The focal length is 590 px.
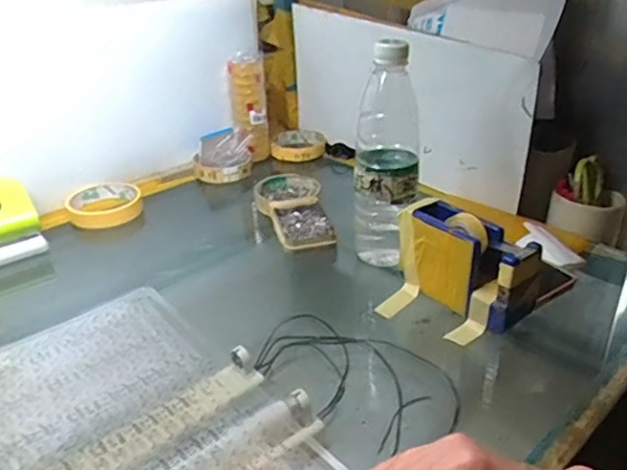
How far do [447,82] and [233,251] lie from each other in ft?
1.543

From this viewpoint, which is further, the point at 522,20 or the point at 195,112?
the point at 195,112

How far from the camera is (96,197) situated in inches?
31.87

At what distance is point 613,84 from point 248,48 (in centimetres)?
53.1

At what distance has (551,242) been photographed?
0.627 metres

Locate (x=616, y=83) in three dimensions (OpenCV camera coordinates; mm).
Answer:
(385, -193, 726)

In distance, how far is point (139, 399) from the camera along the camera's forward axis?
474 mm

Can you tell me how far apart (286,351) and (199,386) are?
0.899 feet

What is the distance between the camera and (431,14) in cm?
83.7

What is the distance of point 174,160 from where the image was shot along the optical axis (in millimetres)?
1062

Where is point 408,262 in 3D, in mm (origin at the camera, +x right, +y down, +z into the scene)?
(95, 27, 583)

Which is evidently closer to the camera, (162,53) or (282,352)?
(282,352)

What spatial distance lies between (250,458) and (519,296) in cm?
27.2

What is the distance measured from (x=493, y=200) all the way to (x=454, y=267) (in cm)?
27.1

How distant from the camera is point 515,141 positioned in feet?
2.275

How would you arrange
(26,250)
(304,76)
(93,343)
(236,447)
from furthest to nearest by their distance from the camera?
(304,76) → (26,250) → (93,343) → (236,447)

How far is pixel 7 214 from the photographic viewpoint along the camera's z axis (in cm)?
67.2

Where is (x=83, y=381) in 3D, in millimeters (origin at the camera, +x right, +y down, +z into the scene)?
(-187, 120, 495)

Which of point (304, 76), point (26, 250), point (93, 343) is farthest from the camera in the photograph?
point (304, 76)

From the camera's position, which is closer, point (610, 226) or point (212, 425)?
point (212, 425)

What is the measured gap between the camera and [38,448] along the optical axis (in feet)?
1.426

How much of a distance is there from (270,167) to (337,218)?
0.441ft

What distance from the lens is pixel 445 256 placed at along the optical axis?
54.2 centimetres
